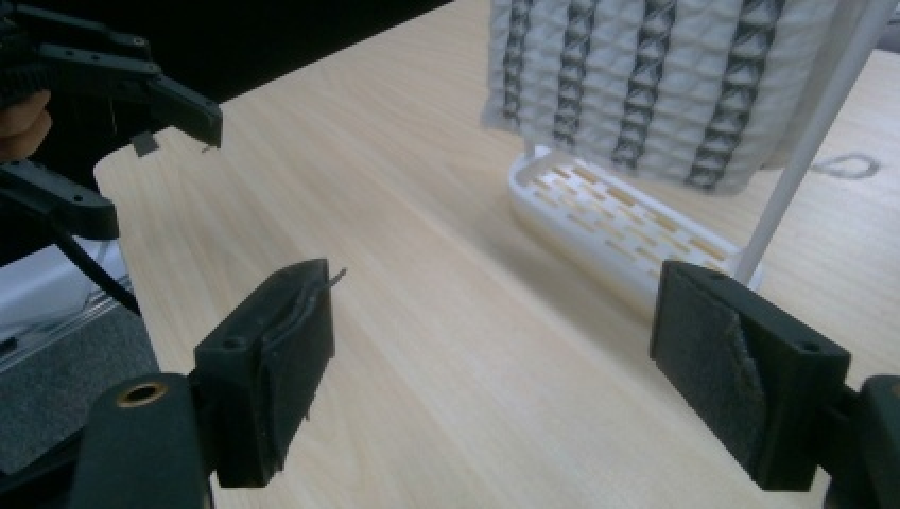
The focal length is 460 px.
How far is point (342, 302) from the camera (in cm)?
29.1
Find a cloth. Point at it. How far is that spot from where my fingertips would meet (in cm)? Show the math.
Where the fingertips would meet: pixel (485, 281), depth: about 11.2 cm
Cloth: pixel (669, 73), depth: about 18.1 cm
Forward = object depth - fingertip depth = 18.1 - 11.2 = 6.9 cm
Right of the fingertips: about 7.8 cm
Down from the fingertips: about -7.8 cm
Distance = sqrt(forward^2 + right^2 + down^2) = sqrt(6.9^2 + 7.8^2 + (-7.8)^2) = 13.0 cm
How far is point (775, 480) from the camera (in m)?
0.070
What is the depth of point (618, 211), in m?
0.294
